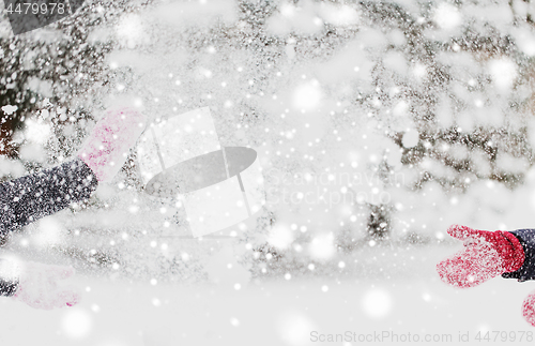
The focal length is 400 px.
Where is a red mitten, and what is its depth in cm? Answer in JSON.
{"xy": [480, 256], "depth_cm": 99.4}
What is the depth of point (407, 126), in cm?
94.9
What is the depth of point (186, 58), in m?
0.95
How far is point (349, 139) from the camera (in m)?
0.93
